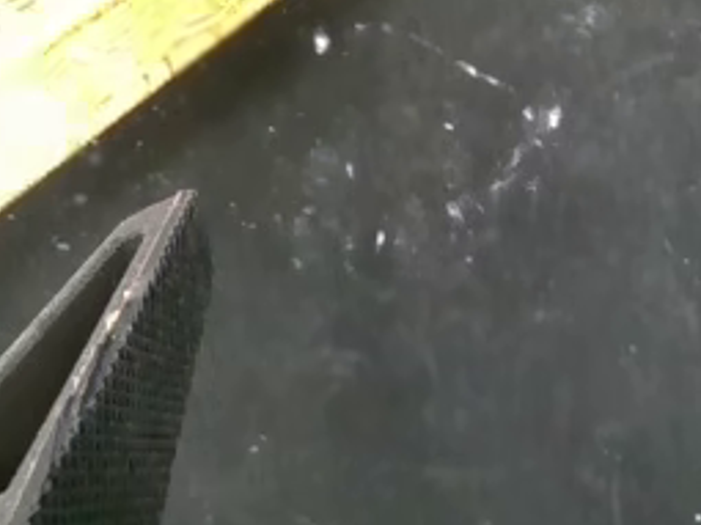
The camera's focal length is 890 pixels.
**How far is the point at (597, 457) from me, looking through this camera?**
About 11.4 in.

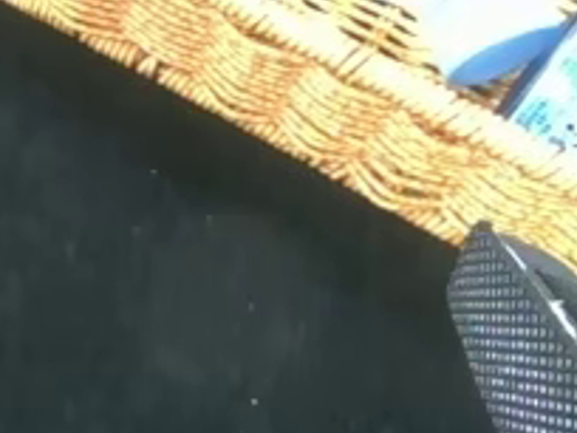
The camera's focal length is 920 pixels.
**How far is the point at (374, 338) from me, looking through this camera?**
About 11.3 in.

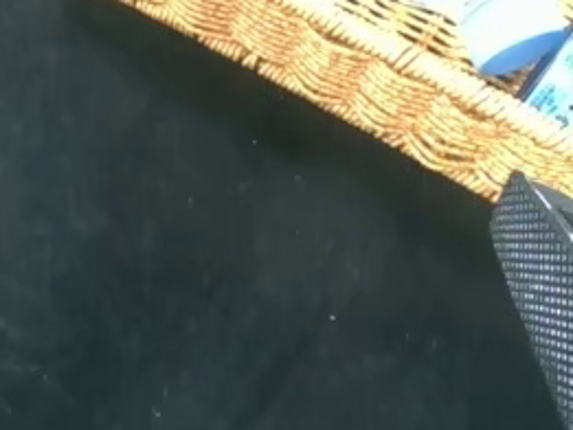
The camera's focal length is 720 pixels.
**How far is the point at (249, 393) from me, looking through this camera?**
About 10.6 in.

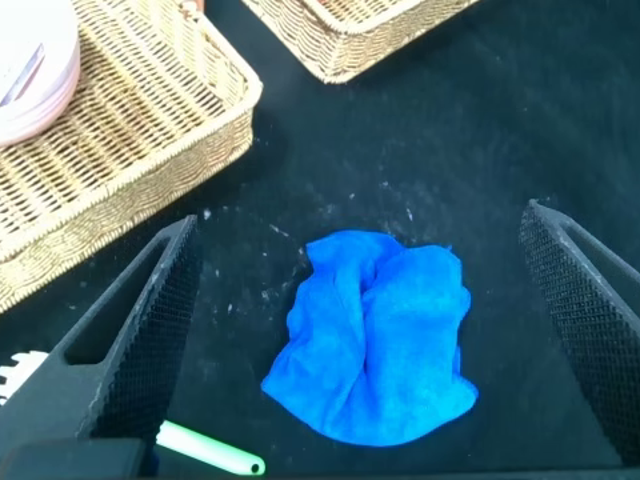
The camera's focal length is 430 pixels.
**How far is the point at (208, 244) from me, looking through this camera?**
About 13.4 in.

